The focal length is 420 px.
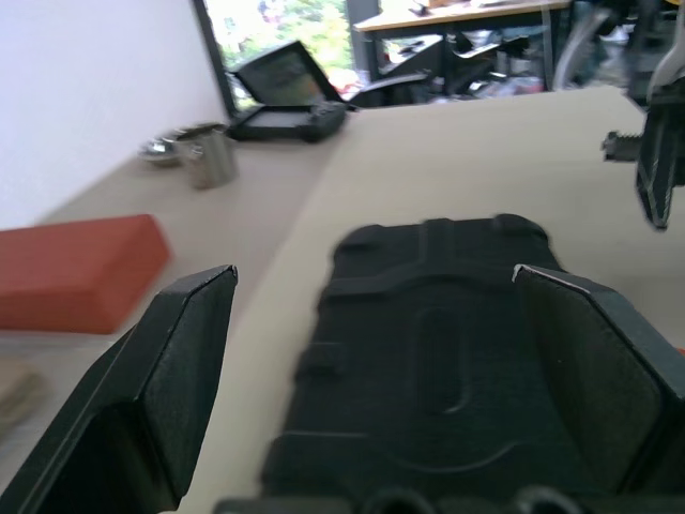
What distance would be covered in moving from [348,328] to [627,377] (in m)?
0.212

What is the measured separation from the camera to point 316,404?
225mm

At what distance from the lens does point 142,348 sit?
6.4 centimetres

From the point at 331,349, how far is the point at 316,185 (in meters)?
0.314

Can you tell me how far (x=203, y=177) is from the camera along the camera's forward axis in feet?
1.900

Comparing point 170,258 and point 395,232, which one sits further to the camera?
point 170,258

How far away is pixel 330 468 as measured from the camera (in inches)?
7.64

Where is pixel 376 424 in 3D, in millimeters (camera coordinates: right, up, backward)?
(16, -83, -209)

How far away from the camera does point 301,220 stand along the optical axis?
18.12 inches

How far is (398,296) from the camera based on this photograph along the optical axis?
0.288m

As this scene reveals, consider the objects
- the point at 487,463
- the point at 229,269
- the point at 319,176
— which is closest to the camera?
the point at 229,269

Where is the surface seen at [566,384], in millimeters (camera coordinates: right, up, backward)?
(43, -24, -81)

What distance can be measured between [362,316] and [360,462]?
0.101 meters

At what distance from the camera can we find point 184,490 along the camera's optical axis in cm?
6.9

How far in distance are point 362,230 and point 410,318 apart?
0.391 ft

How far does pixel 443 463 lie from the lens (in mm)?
187

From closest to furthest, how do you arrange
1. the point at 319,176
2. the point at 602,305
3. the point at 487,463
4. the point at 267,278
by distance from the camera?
the point at 602,305, the point at 487,463, the point at 267,278, the point at 319,176

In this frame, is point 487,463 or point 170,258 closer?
point 487,463

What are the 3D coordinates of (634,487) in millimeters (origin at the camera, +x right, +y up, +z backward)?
(44, -35, -64)

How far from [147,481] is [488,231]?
0.311 meters

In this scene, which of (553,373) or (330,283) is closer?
(553,373)

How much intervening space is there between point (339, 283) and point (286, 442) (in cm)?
12.8

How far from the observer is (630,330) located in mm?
67
